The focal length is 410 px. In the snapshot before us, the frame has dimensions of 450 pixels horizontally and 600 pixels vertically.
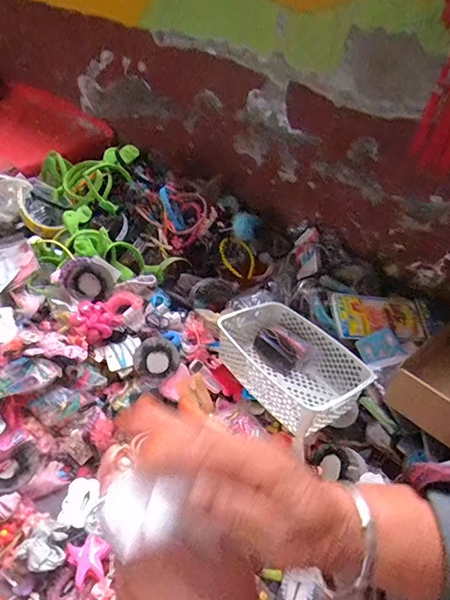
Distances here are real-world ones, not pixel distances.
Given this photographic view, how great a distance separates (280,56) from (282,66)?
2.5 centimetres

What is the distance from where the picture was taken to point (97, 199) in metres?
1.028

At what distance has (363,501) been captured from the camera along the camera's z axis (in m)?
0.254

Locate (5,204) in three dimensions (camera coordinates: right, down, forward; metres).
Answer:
(-0.579, -0.253, 1.082)

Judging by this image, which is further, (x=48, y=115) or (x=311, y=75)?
(x=48, y=115)

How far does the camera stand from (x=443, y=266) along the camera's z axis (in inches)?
42.52

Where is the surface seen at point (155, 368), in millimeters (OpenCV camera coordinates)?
(-147, 146, 874)

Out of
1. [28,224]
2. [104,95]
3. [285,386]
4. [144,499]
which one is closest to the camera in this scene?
[144,499]

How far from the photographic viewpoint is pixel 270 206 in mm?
1330

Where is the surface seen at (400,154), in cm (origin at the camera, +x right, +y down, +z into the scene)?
(45.0, -37.4, 105.3)

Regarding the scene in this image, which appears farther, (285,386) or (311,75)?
(311,75)

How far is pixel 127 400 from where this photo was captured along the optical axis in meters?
0.839

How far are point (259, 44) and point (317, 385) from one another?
2.849 feet

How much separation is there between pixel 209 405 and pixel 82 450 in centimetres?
26.3

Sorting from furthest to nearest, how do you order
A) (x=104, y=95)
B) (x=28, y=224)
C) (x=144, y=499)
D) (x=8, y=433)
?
(x=104, y=95)
(x=28, y=224)
(x=8, y=433)
(x=144, y=499)

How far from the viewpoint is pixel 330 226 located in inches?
48.26

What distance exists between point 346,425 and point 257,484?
0.675 m

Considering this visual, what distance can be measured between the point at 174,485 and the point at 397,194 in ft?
3.433

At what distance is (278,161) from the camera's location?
1.218 meters

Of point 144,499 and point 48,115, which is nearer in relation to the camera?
point 144,499

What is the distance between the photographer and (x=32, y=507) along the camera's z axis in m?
0.733

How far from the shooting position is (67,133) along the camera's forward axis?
1.564m

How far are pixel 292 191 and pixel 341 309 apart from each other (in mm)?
488
